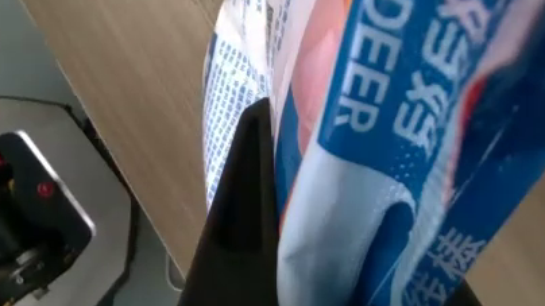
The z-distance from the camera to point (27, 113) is 70.5 centimetres.
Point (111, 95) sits 36.2 centimetres from the camera.
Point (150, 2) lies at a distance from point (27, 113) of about 44.3 centimetres.
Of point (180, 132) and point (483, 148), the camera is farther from point (180, 132).
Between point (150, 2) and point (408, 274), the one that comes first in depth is point (408, 274).
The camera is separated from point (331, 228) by 6.1 centimetres.
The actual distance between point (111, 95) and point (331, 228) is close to 33.9 centimetres.
